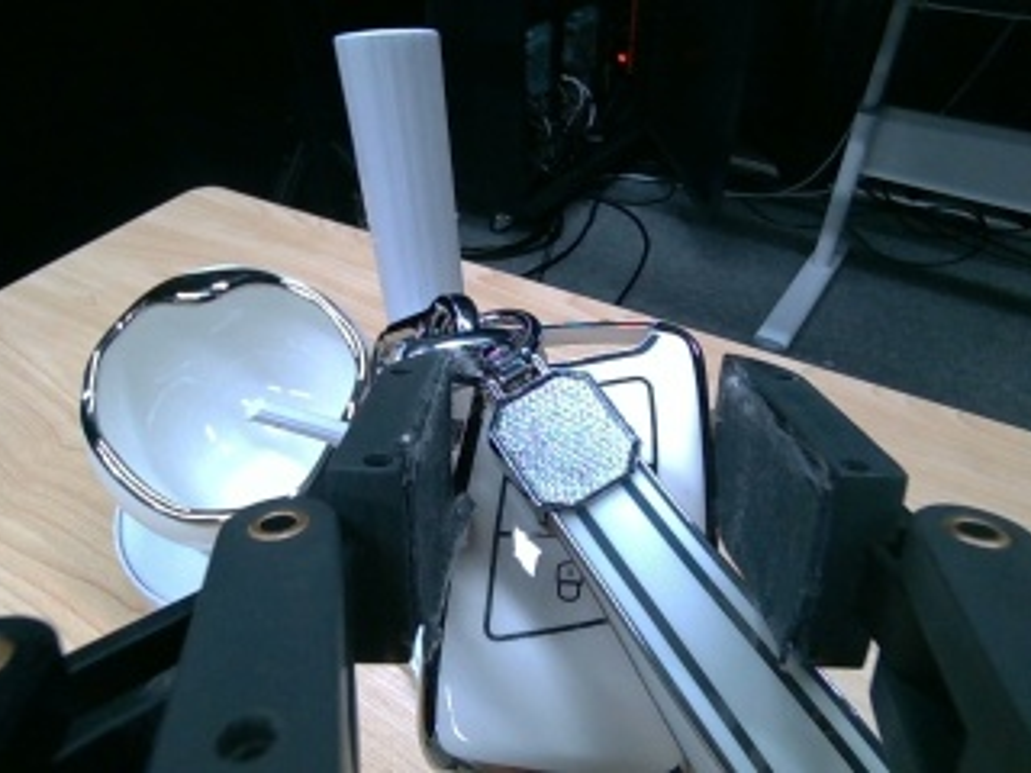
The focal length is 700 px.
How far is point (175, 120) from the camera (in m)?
1.248
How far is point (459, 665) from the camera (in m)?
0.105
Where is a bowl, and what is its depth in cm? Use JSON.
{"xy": [207, 388], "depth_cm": 35.6}
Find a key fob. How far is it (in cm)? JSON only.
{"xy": [565, 442], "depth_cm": 9.8}
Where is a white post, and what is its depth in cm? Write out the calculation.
Pixel: (401, 162)
Opposite edges: (358, 177), (451, 168)
Span in pixels = sqrt((451 - 358)^2 + (177 - 168)^2) = 93 px
Actual span: about 2.0 cm
Depth = focal length * actual span / span in pixels = 700 * 2.0 / 93 = 15.1 cm
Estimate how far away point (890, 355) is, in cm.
143.9
